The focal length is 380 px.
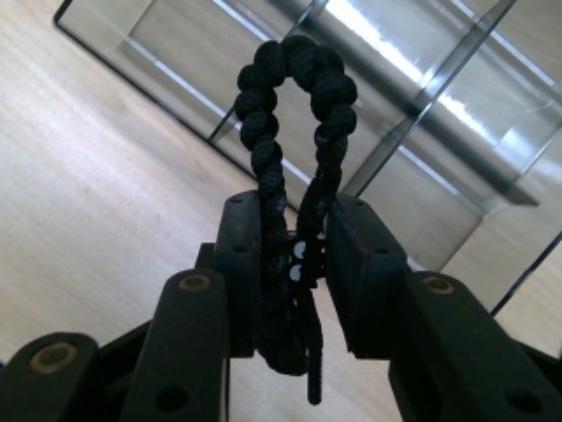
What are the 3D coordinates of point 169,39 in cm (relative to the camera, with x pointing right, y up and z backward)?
(-4.9, 7.5, -16.5)

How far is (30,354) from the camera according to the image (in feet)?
0.18

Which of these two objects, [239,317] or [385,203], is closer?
[239,317]

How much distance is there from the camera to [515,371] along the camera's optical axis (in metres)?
0.05

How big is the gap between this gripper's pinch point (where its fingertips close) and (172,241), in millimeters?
83

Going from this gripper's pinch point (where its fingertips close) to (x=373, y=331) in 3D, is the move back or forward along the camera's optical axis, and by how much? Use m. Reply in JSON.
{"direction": "back", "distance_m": 0.032}

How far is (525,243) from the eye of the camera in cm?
18.5

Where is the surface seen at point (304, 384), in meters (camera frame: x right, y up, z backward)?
(0.011, -0.085, -0.188)

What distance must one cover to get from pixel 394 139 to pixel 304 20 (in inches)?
2.57

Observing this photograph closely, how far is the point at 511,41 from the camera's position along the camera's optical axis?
0.17 meters

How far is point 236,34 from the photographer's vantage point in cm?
16.6

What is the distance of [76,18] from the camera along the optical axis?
0.531 ft

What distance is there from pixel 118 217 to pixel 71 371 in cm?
13.0

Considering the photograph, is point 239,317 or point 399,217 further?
point 399,217

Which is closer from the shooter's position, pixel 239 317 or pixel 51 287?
pixel 239 317

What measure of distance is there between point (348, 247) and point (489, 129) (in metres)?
0.13

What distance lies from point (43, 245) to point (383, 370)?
174 mm

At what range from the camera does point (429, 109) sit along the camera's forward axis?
0.17 metres

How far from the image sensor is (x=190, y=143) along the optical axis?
17.1 cm

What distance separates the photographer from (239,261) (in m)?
0.07

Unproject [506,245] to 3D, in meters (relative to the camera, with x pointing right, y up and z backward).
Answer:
(0.106, -0.016, -0.184)

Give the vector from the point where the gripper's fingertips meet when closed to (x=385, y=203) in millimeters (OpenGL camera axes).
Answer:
(45, 12, -66)

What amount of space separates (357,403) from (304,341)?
0.389 feet

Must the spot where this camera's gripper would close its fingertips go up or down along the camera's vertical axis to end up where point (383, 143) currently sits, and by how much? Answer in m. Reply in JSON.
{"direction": "up", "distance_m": 0.039}

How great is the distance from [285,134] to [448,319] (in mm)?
123
